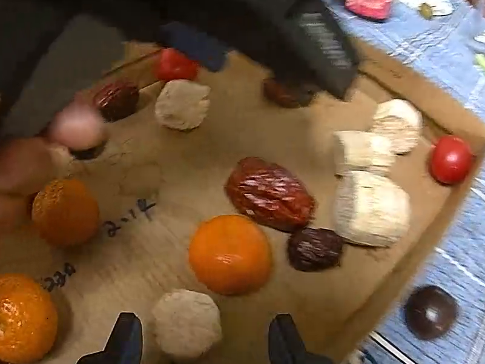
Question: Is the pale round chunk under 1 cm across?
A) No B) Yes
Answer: A

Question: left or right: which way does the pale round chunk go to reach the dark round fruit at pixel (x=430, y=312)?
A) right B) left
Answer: A

